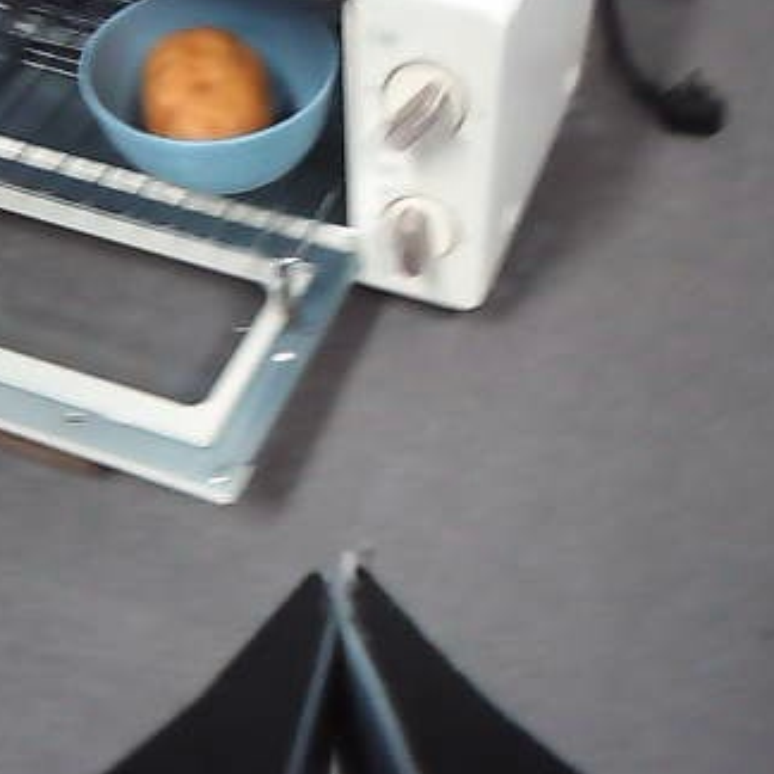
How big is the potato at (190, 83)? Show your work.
Physical size ≈ 6.1 cm
Edge pixels: (142, 83), (271, 83)
Size in pixels = 271 − 142 = 129 px
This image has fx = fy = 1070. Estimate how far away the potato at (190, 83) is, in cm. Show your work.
Distance = focal length × physical size / size in pixels = 1070 × 6.1 / 129 = 50.6 cm
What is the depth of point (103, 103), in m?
0.517
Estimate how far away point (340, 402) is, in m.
0.556
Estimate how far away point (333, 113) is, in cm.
55.0
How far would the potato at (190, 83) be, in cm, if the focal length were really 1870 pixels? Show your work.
Distance = focal length × physical size / size in pixels = 1870 × 6.1 / 129 = 88.4 cm
